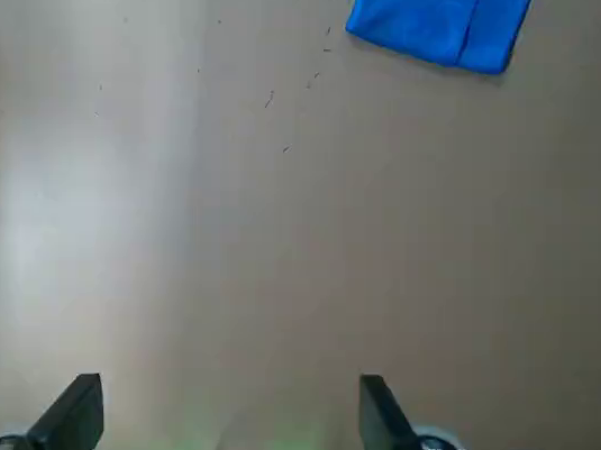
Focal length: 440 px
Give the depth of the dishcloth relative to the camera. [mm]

440 mm

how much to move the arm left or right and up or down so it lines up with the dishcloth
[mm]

right 201 mm, then up 245 mm

